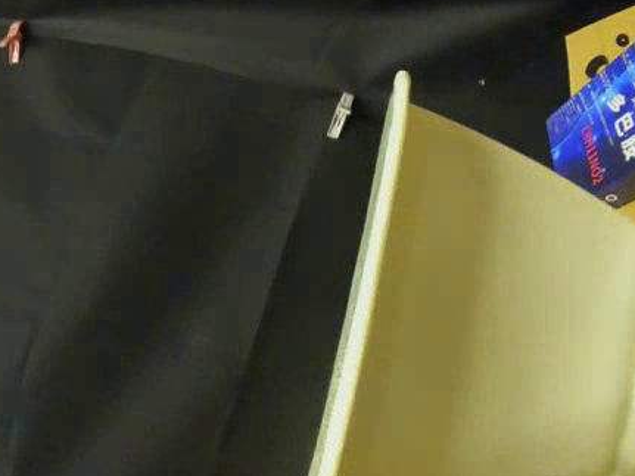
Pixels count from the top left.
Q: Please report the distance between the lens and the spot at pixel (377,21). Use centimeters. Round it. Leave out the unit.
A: 78
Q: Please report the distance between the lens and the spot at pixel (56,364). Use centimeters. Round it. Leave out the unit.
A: 71
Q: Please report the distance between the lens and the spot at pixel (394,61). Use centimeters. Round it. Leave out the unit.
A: 85
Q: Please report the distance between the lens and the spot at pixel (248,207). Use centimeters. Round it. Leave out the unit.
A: 86
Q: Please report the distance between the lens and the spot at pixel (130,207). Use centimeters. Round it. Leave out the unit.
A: 81
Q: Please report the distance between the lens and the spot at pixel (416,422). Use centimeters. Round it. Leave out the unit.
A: 17
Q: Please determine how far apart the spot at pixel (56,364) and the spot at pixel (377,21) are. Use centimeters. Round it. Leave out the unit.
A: 88
